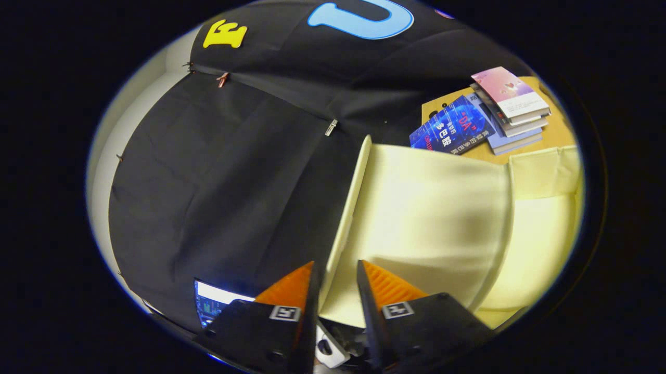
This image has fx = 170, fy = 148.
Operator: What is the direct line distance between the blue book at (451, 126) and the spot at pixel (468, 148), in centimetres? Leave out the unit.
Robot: 8.3
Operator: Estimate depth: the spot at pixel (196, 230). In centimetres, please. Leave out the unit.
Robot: 48.1
